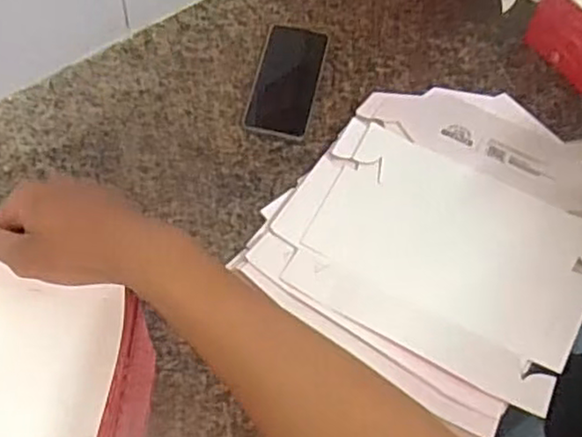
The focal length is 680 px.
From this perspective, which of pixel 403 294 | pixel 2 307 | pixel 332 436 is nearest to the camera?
pixel 332 436

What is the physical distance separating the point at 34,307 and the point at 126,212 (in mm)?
140

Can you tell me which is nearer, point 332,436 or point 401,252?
point 332,436

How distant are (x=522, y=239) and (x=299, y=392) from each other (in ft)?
1.561

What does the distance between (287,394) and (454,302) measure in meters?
0.420

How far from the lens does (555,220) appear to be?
75.5 centimetres

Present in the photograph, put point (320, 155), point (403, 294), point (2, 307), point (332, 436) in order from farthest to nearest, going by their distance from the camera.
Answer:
point (320, 155) > point (403, 294) > point (2, 307) > point (332, 436)

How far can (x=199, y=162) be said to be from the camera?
79.8 centimetres

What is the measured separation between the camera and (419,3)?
0.945m

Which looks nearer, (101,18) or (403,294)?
(403,294)

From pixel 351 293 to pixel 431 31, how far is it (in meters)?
0.400

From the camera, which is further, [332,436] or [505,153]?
[505,153]

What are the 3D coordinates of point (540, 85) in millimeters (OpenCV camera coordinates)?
(311, -166, 880)

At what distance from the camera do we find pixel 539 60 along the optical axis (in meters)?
0.892

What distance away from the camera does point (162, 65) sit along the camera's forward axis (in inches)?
33.75

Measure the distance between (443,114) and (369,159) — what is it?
0.388ft

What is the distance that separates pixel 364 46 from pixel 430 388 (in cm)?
45.7

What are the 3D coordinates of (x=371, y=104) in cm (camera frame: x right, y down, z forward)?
(9.4, -13.5, 81.6)

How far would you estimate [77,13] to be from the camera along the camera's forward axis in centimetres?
79.7

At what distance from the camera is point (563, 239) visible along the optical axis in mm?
750

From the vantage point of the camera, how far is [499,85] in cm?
88.4

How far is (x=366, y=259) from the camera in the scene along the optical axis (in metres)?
0.749

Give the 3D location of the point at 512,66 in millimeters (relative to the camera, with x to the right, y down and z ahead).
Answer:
(283, -194, 896)
